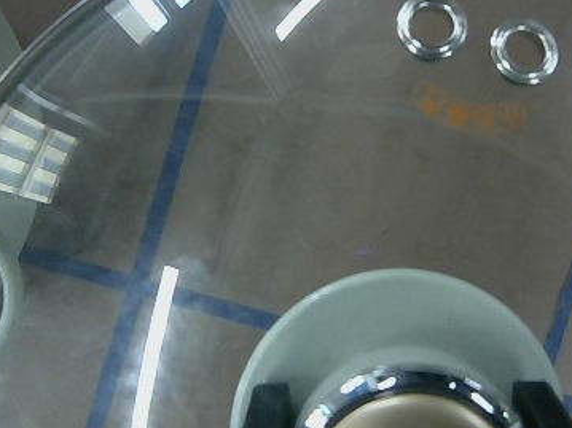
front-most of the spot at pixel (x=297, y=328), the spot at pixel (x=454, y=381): the spot at pixel (x=454, y=381)
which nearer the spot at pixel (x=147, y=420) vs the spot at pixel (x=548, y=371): the spot at pixel (x=548, y=371)
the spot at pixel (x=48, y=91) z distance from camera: 19.7 cm
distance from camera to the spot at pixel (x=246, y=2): 19.4 cm
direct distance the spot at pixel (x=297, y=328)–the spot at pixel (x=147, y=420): 9.6 cm
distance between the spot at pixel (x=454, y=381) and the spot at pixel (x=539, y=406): 2.2 cm
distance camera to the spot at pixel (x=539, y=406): 14.1 cm
